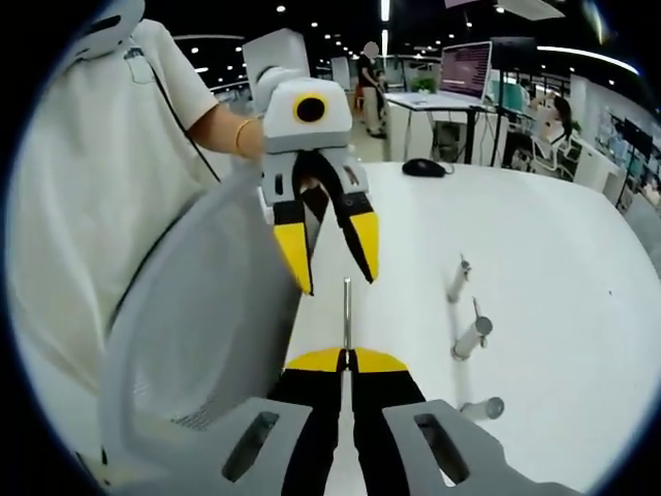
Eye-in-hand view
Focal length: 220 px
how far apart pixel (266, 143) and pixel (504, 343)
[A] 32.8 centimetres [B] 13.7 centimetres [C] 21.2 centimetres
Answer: [A] 32.8 centimetres
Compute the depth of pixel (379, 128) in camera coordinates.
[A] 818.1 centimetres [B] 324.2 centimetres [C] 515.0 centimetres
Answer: [B] 324.2 centimetres
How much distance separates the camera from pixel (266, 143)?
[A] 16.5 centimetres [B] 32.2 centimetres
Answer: [A] 16.5 centimetres
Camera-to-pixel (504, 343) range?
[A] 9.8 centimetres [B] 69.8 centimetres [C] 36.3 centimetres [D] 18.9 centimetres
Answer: [D] 18.9 centimetres
